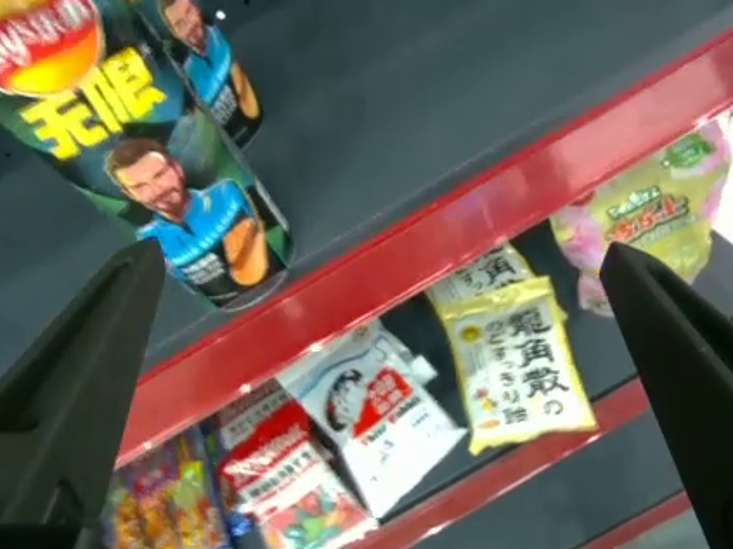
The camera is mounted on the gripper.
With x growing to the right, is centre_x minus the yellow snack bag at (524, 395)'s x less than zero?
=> Yes
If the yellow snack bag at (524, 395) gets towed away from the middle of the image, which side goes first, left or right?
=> Right
